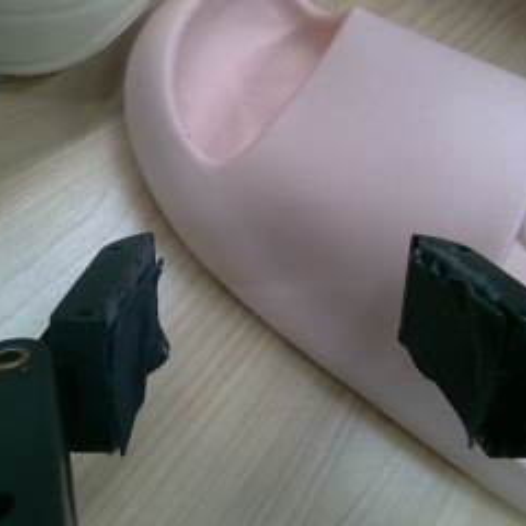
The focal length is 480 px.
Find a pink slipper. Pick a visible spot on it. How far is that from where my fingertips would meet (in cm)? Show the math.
Where the fingertips would meet: pixel (275, 294), depth ≈ 11.4 cm
Pink slipper: pixel (332, 136), depth ≈ 13.6 cm
Forward = object depth - fingertip depth = 13.6 - 11.4 = 2.2 cm
Right of the fingertips ≈ 1.8 cm
Down from the fingertips ≈ -4.4 cm
Distance = sqrt(forward^2 + right^2 + down^2) = sqrt(2.2^2 + 1.8^2 + (-4.4)^2) = 5.2 cm
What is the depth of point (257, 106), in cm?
17.9
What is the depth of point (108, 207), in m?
0.17
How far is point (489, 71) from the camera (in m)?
0.14
